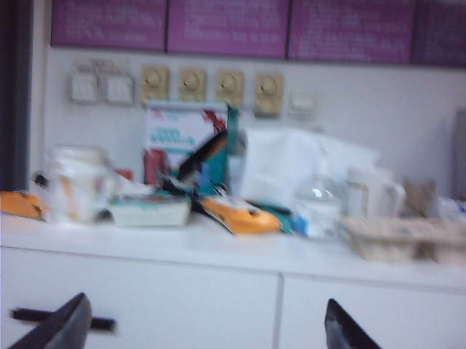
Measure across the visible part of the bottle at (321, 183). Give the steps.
Actual size: about 14.6 cm
Opposite edges: (313, 237), (326, 152)
Size in pixels = sqrt((326 - 313)^2 + (237 - 152)^2) = 86 px
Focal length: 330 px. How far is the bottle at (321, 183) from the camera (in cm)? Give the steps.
Depth = focal length * actual size / size in pixels = 330 * 14.6 / 86 = 56.0 cm
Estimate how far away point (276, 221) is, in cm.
55.8
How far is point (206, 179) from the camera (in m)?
0.882
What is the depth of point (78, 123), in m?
1.118
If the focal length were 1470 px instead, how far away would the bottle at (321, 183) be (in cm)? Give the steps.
Depth = focal length * actual size / size in pixels = 1470 * 14.6 / 86 = 249.6 cm
